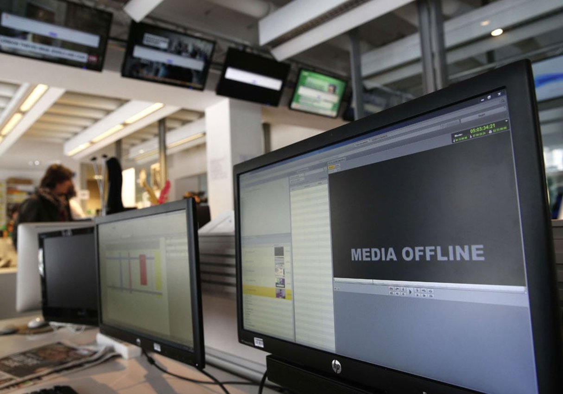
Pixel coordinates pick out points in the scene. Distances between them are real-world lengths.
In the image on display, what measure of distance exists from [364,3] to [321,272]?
2.86 m

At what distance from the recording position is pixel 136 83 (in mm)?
3881

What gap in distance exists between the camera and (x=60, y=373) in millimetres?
1073

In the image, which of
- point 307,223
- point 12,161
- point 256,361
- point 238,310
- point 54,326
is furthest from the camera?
point 12,161

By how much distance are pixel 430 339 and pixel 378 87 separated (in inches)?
133

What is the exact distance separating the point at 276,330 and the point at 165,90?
12.3 feet

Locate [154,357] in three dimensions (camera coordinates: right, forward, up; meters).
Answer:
(-0.36, 1.18, -0.46)

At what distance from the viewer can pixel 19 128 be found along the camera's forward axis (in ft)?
19.8

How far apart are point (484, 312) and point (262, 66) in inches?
152

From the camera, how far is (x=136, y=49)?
313 cm

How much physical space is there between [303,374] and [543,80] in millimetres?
2613

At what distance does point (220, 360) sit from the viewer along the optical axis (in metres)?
1.10

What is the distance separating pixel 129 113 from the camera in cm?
571

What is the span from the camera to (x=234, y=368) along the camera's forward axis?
1.05 m

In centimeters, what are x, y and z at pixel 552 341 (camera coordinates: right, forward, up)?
(24, 37, -13)

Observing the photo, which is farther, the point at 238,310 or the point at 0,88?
the point at 0,88

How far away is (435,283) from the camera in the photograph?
472 millimetres

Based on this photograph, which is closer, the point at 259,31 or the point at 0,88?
the point at 259,31

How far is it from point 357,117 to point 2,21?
2.60m

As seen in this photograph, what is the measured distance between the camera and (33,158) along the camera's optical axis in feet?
26.3

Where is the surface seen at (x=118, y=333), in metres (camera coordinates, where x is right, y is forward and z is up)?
(-0.43, 1.08, -0.35)

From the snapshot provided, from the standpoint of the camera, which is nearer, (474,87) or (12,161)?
(474,87)

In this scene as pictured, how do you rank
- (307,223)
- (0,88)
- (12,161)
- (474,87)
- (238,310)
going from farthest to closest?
(12,161)
(0,88)
(238,310)
(307,223)
(474,87)
